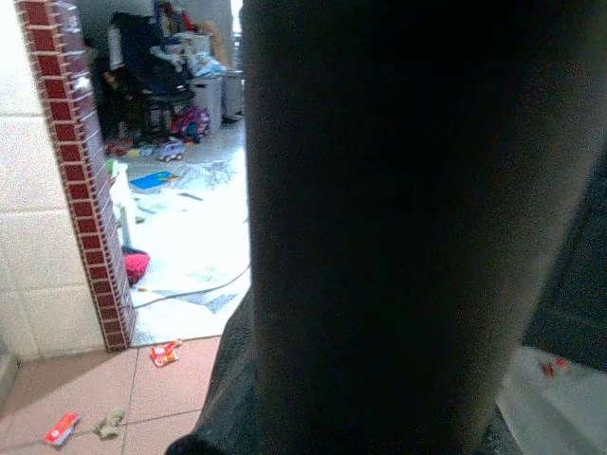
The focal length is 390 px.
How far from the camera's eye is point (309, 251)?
6.4 cm

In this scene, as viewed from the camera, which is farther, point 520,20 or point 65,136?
point 65,136

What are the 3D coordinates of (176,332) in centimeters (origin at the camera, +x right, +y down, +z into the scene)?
(-41.8, 36.4, 127.5)

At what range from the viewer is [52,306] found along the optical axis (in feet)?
3.539

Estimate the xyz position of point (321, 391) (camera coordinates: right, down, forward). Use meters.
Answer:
(0.003, 0.031, 0.071)

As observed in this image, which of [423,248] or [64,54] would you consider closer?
[423,248]

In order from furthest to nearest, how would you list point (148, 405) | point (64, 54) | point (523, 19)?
point (148, 405), point (64, 54), point (523, 19)

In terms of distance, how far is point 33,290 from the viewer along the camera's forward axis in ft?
3.422

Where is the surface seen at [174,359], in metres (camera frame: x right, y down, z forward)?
(-0.392, 0.417, 1.168)

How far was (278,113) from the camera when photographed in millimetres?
62

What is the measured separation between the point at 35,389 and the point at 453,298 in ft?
4.342

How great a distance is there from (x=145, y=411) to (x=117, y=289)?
1.121 feet

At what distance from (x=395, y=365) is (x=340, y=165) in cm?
3.6

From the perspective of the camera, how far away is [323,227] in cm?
6.3

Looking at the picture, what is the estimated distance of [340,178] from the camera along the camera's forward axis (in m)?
0.061

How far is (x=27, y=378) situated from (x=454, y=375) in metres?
1.359

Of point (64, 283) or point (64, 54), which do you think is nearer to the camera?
point (64, 54)

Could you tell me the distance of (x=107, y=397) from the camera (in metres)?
1.038

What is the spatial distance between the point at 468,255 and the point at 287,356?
37 mm

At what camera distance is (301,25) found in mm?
58

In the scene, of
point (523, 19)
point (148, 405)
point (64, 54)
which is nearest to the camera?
point (523, 19)

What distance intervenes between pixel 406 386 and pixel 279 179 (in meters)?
0.042

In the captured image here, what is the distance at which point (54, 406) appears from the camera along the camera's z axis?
1013 mm
